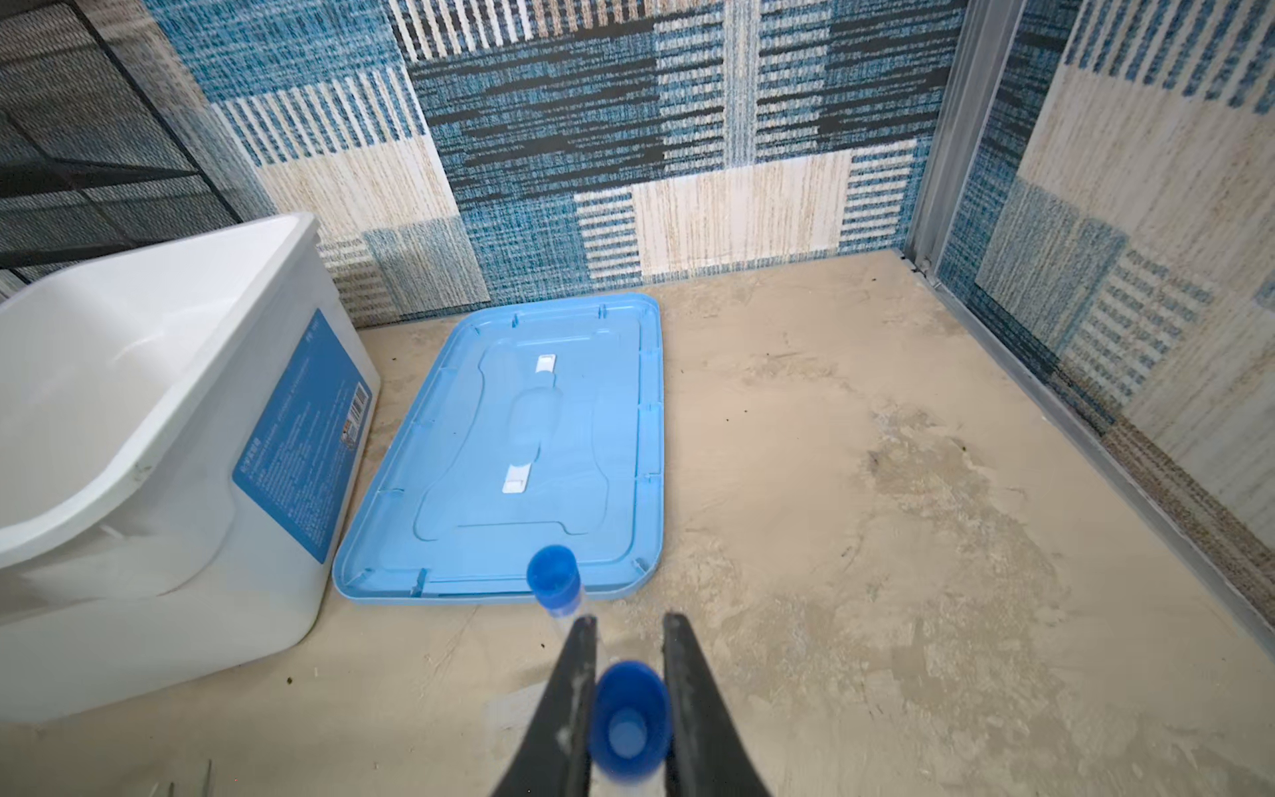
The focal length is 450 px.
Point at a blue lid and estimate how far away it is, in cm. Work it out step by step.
Location: (524, 457)
Endpoints: (388, 451), (662, 446)
Size in the image = √((662 − 388)² + (451 − 446)²) = 274 px
Real size ≈ 25.1 cm
Distance = focal length × real size ÷ size in the image = 450 × 25.1 ÷ 274 = 41.2 cm
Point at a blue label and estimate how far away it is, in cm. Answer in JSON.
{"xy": [294, 466], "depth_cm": 32.2}
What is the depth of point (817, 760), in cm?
23.0
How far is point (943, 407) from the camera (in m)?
0.372
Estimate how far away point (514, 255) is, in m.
0.581
